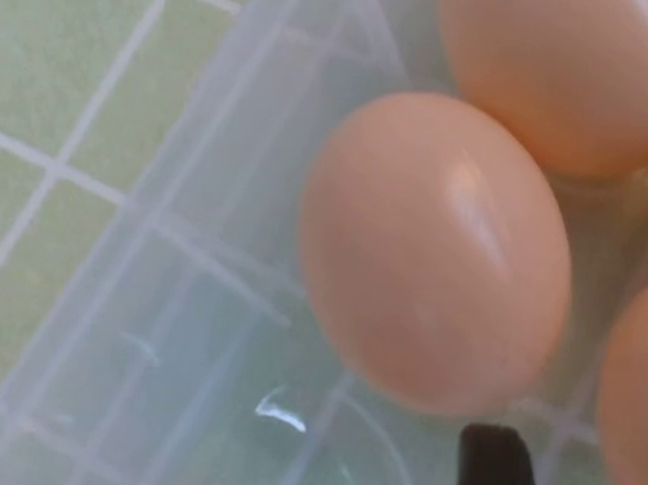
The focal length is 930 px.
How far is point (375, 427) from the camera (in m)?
0.174
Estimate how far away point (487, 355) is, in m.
0.136
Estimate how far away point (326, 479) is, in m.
0.175
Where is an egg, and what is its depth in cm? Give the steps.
Location: (435, 252)
Opposite edges: (435, 95), (435, 413)
Apparent size = 413 - 95 = 318 px
True size ~ 4.9 cm
Depth = focal length * true size / apparent size = 930 * 4.9 / 318 = 14.3 cm
